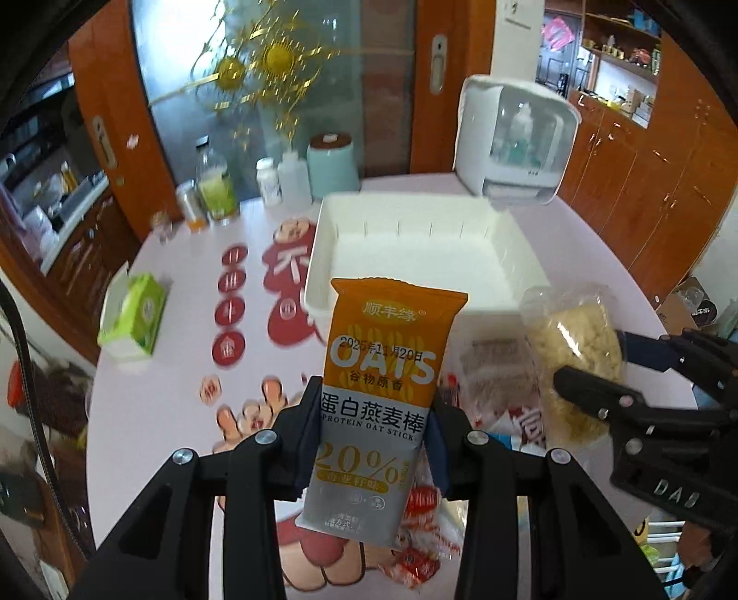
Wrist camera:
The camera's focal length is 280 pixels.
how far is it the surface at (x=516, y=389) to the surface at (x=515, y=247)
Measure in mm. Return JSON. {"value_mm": 227}
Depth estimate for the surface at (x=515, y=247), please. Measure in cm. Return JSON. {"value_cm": 39.2}
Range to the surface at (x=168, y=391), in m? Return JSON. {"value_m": 0.321}
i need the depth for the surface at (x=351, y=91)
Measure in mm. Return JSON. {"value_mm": 482}
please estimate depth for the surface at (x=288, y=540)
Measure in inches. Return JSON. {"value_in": 8.7}
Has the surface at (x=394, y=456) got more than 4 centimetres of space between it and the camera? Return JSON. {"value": true}
